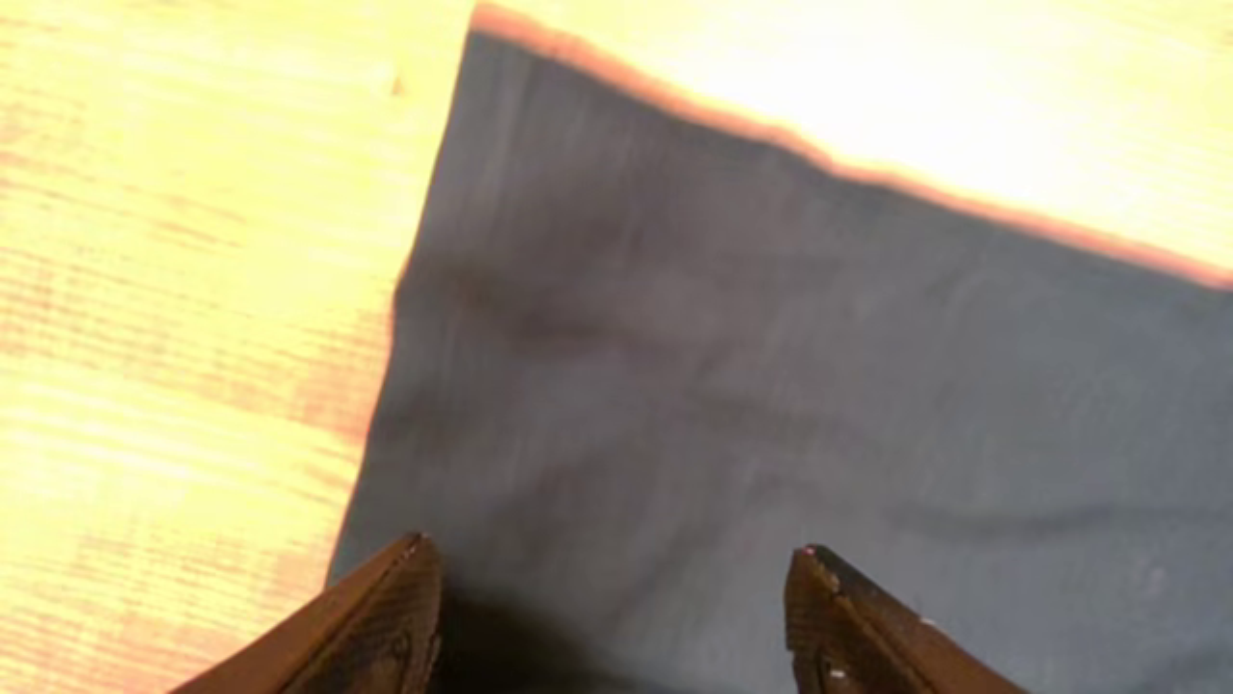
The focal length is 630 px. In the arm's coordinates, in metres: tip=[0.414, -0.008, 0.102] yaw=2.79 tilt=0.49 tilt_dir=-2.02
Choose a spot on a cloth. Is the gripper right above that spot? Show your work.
Cloth: at (742, 359)
Where the gripper would land: (597, 460)
Offset right in the image ≈ 0.048 m
Offset up in the image ≈ 0.035 m
Image right, in the arm's axes = (cos(yaw), sin(yaw)) = (cos(2.79), sin(2.79)) = (-0.939, 0.344)
Image up, in the arm's axes = (-sin(yaw), cos(yaw)) = (-0.344, -0.939)
Move = offset right × image right + offset up × image up = 0.048 × (-0.939, 0.344) + 0.035 × (-0.344, -0.939) = (-0.057, -0.016) m
Target = tip + move = (0.414, -0.008) + (-0.057, -0.016) = (0.357, -0.024) m
Length of the move = √((-0.057)² + (-0.016)²) = 0.059 m
Lined up (within 0.02 m)? 0.059 ≥ 0.02, so no
